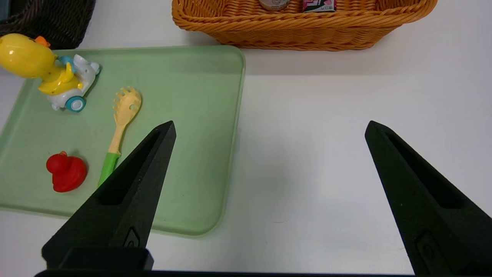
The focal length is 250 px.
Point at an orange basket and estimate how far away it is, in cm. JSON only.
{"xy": [303, 31], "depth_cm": 30.7}
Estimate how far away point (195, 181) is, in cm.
31.9
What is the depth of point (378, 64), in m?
0.343
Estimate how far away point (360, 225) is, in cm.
27.1
